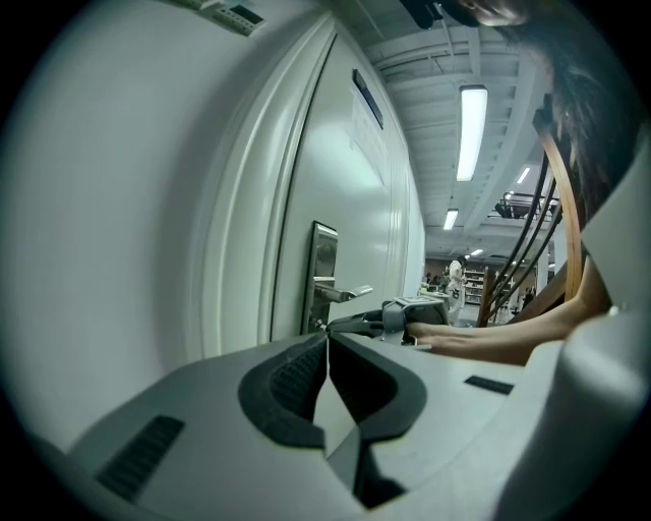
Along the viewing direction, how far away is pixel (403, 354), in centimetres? about 6.9 cm
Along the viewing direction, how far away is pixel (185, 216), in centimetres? about 11.8 cm
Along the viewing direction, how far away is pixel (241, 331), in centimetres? about 16.4 cm
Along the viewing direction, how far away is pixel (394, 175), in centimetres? about 72.3 cm
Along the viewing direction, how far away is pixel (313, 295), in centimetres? about 26.8 cm
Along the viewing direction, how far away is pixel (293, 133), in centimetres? about 21.2 cm
